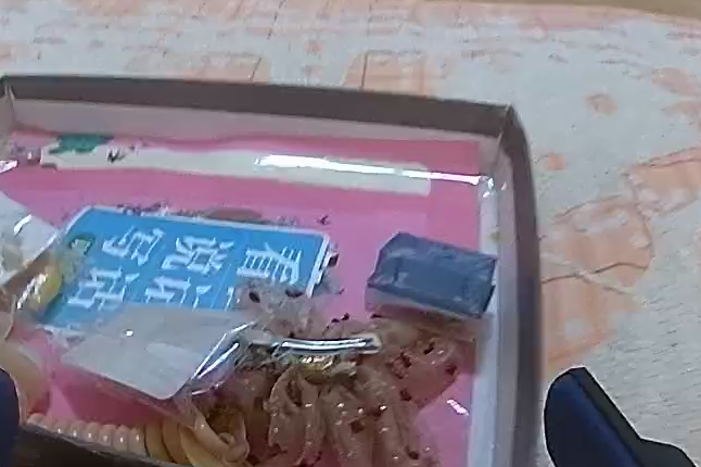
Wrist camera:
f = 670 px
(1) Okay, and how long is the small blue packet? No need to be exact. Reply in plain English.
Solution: Roughly 4 cm.
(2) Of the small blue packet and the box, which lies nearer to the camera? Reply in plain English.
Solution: The small blue packet is nearer.
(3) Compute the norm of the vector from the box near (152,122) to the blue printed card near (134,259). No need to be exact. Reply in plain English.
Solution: Straight line: 11 cm.
